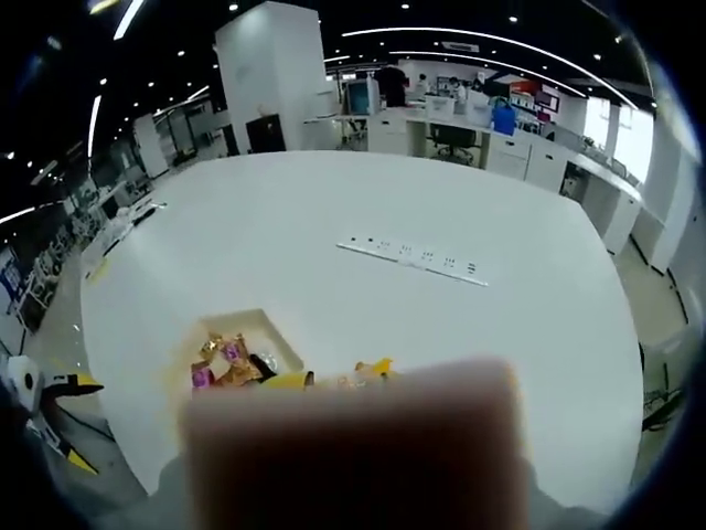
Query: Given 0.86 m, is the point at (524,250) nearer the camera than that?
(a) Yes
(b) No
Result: (a) Yes
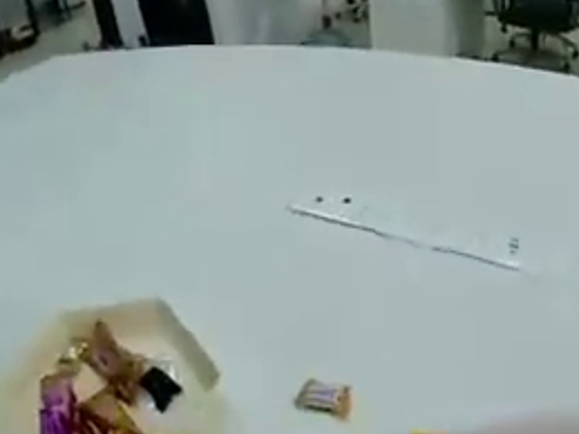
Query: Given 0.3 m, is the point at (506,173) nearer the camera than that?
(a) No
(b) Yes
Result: (a) No
